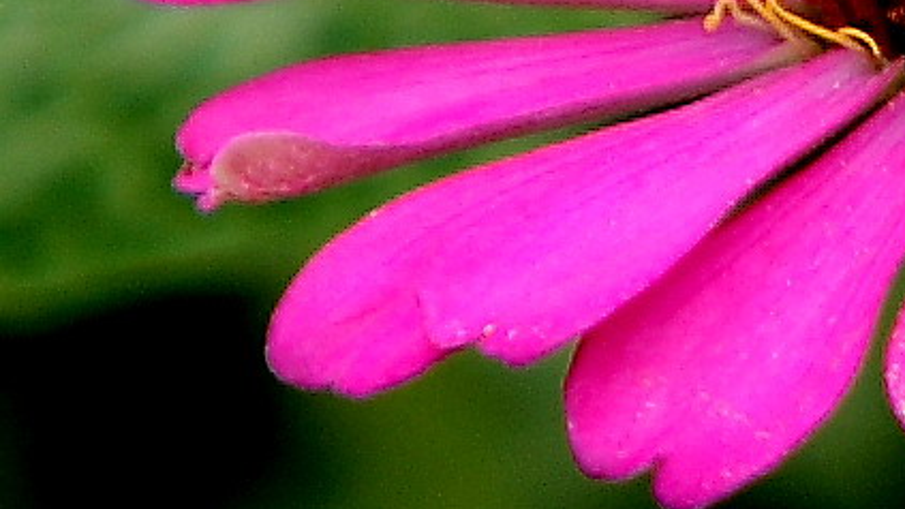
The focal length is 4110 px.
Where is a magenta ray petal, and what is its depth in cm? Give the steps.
Pixel: (550, 232)
Opposite edges: (272, 360), (897, 73)
Size in pixels = sqrt((897 - 272)^2 + (360 - 73)^2) = 688 px
Physical size: about 2.1 cm
Depth = focal length * physical size / size in pixels = 4110 * 2.1 / 688 = 12.5 cm
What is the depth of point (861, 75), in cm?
14.2
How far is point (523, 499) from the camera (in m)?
0.19
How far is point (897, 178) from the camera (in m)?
0.13
